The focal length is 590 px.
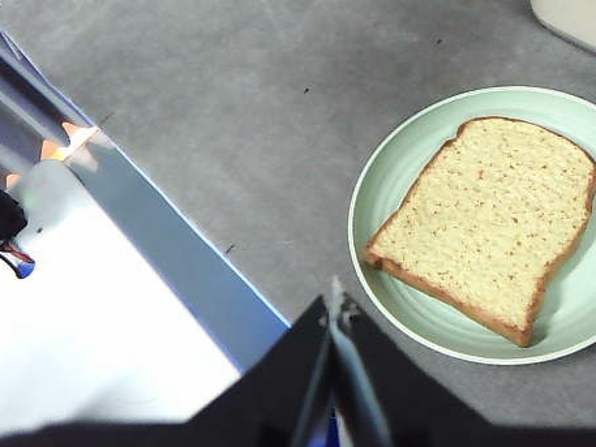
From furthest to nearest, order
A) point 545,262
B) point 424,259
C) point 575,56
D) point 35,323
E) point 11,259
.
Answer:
point 11,259, point 35,323, point 575,56, point 424,259, point 545,262

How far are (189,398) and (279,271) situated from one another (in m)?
0.108

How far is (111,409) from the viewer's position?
17.63 inches

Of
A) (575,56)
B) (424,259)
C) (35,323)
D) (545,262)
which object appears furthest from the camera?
(35,323)

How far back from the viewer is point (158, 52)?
1.993 feet

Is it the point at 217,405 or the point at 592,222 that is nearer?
the point at 217,405

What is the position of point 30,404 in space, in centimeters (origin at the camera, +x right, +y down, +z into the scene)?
(-20.3, 13.8, 47.1)

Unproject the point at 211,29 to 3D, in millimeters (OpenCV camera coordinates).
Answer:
(-87, -197, 595)

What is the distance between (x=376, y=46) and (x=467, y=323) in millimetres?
263

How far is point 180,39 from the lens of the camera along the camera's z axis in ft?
1.984

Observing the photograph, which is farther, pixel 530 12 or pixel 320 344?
pixel 530 12

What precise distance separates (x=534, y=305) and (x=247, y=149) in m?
0.271

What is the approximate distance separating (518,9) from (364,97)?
0.475 feet

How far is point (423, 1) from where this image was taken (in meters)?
0.510

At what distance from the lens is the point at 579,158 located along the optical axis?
0.372 meters

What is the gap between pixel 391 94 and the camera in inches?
18.77

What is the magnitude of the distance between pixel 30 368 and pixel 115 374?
0.079 meters

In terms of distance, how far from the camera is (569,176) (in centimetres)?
36.9

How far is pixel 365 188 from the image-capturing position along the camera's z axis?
42.1 centimetres

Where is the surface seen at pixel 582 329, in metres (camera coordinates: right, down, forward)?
(0.165, 0.061, 0.336)

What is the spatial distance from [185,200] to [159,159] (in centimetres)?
5.8

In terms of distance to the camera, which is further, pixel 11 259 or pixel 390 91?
pixel 11 259

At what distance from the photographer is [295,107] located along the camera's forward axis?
509 mm
